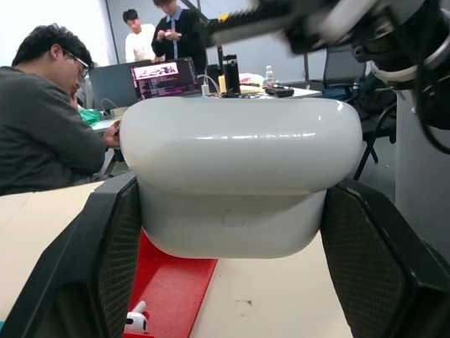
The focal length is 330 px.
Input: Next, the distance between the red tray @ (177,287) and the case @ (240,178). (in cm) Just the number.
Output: 23.8
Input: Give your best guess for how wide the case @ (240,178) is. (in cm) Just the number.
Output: 4.9
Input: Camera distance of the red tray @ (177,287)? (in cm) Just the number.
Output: 28.6
